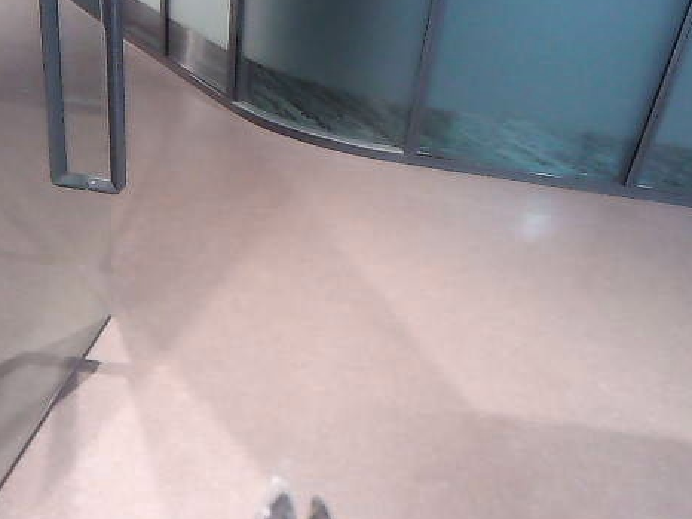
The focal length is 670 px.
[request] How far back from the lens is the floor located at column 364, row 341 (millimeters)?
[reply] 1713 millimeters
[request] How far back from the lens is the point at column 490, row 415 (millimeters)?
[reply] 1538 millimeters
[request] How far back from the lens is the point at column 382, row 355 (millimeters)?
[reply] 1679 millimeters
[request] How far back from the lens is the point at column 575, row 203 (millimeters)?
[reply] 2867 millimeters
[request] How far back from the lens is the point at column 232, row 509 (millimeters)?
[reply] 1198 millimeters
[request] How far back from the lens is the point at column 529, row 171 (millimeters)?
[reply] 3078 millimeters
